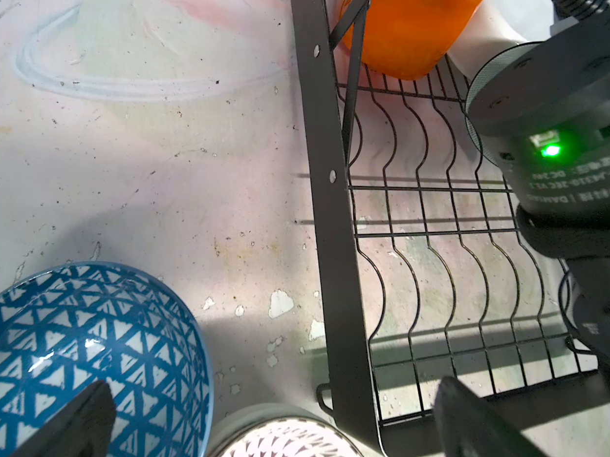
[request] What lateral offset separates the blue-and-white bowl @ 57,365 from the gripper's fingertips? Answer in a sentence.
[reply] The arm's lateral step to align the jaws with the blue-and-white bowl @ 57,365 is 11.7 centimeters to the left.
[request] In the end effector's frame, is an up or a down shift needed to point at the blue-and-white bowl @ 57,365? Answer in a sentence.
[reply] In the gripper frame, the vertical direction toward the blue-and-white bowl @ 57,365 is down.
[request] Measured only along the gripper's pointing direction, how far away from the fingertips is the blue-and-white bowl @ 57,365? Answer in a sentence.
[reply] The along-axis distance from the fingertips to the blue-and-white bowl @ 57,365 works out to 5.9 centimeters.
